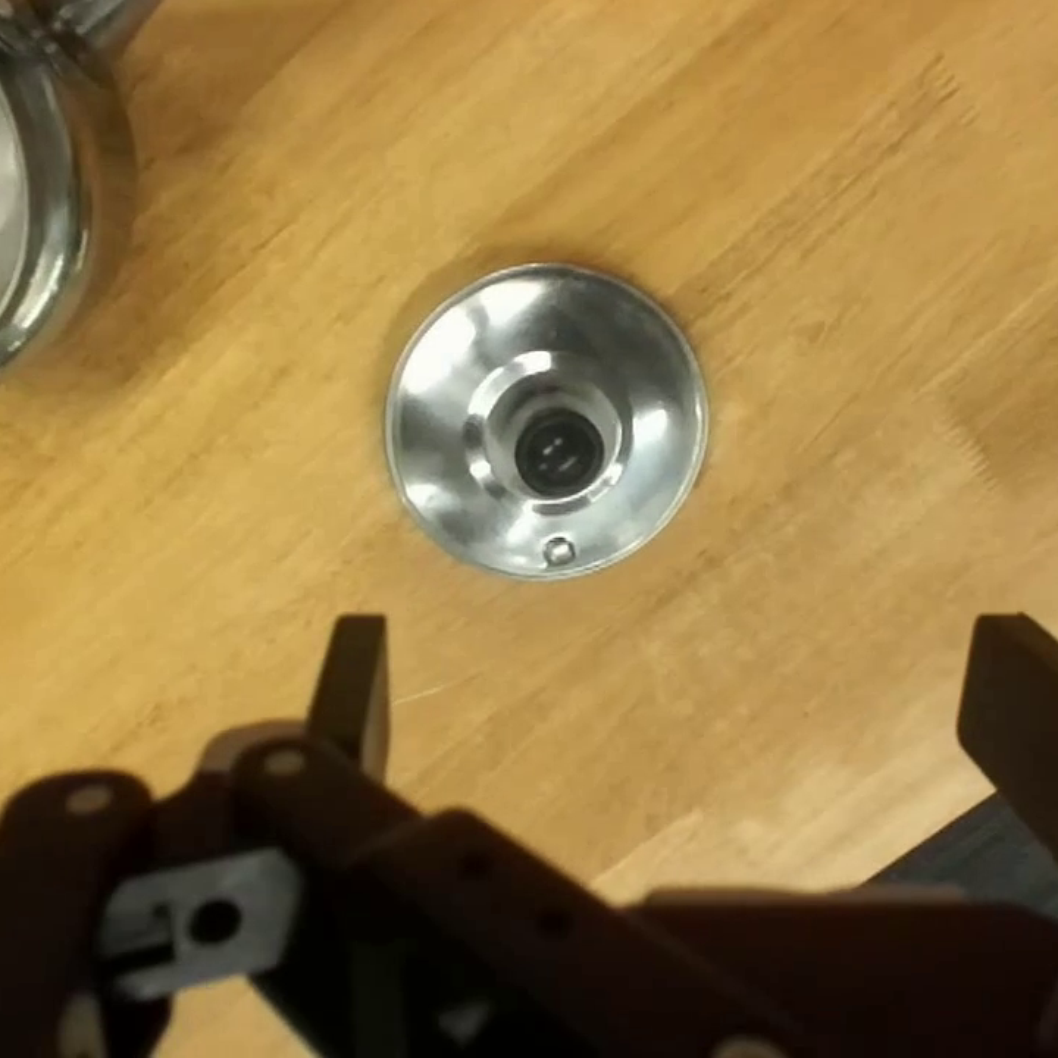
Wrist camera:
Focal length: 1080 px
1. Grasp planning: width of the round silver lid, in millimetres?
93 mm
